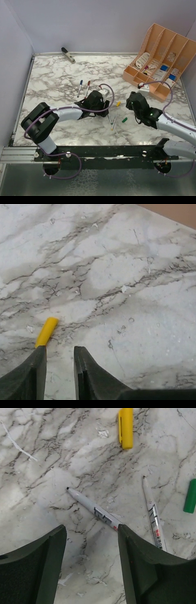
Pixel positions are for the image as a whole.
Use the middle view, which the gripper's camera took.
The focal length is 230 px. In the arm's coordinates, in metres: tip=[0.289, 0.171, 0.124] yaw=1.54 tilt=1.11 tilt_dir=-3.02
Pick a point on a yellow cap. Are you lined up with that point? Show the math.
Yellow cap: at (46, 332)
Spot straight below the gripper: (90, 358)
Gap right in the image ≈ -0.049 m
Gap up in the image ≈ 0.031 m
Image right, in the arm's axes = (cos(yaw), sin(yaw)) = (cos(1.54), sin(1.54)) = (0.031, 1.000)
Image up, in the arm's axes = (-sin(yaw), cos(yaw)) = (-1.000, 0.031)
Move = gap right × image right + gap up × image up = -0.049 × (0.031, 1.000) + 0.031 × (-1.000, 0.031) = (-0.033, -0.048) m
New position = tip + move = (0.289, 0.171) + (-0.033, -0.048) = (0.256, 0.123) m
Distance to move = √((-0.033)² + (-0.048)²) = 0.058 m
Lined up (within 0.02 m)? 0.058 ≥ 0.02, so no
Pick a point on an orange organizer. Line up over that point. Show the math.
Orange organizer: at (184, 207)
Spot straight below the gripper: (90, 358)
Gap right in the image ≈ 0.107 m
Gap up in the image ≈ 0.152 m
Image right, in the arm's axes = (cos(yaw), sin(yaw)) = (cos(1.54), sin(1.54)) = (0.031, 1.000)
Image up, in the arm's axes = (-sin(yaw), cos(yaw)) = (-1.000, 0.031)
Move = gap right × image right + gap up × image up = 0.107 × (0.031, 1.000) + 0.152 × (-1.000, 0.031) = (-0.149, 0.112) m
New position = tip + move = (0.289, 0.171) + (-0.149, 0.112) = (0.140, 0.283) m
Distance to move = √((-0.149)² + 0.112²) = 0.186 m
Already lined up (within 0.02 m)? 0.186 ≥ 0.02, so no
